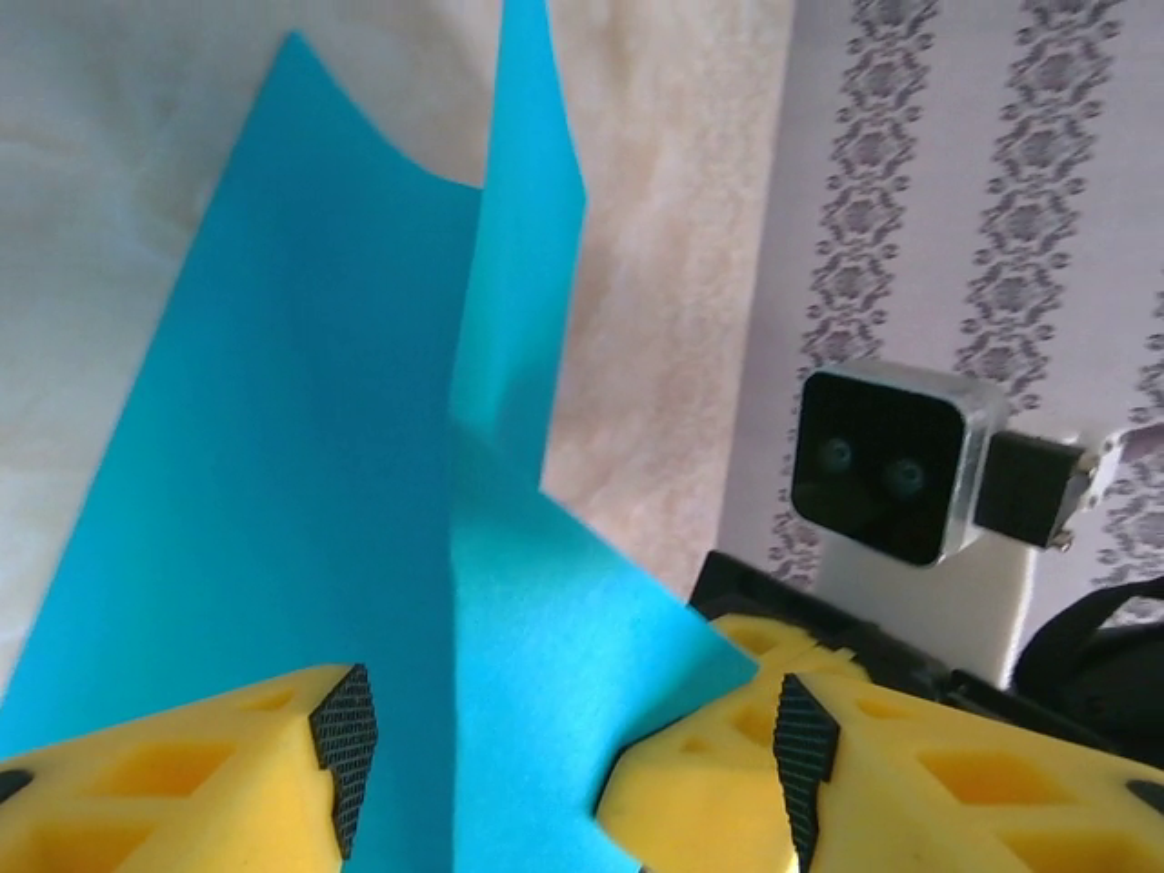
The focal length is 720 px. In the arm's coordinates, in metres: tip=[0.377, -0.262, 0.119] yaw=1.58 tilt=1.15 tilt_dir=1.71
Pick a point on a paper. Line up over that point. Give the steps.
Paper: pixel (204, 513)
Where the gripper would land: (79, 548)
Error right in the picture ~ 0.026 m
Error up in the picture ~ -0.003 m
Picture right, in the arm's axes = (cos(yaw), sin(yaw)) = (cos(1.58), sin(1.58)) = (-0.009, 1.000)
Picture up, in the arm's axes = (-sin(yaw), cos(yaw)) = (-1.000, -0.009)
Move = error right * picture right + error up * picture up = 0.026 * (-0.009, 1.000) + (-0.003) * (-1.000, -0.009) = (0.003, 0.026) m
Target = tip + move = (0.377, -0.262) + (0.003, 0.026) = (0.380, -0.236) m
Length of the move = sqrt(0.003**2 + 0.026**2) = 0.026 m
Already lined up (within 0.02 m)? 0.026 >= 0.02, so no
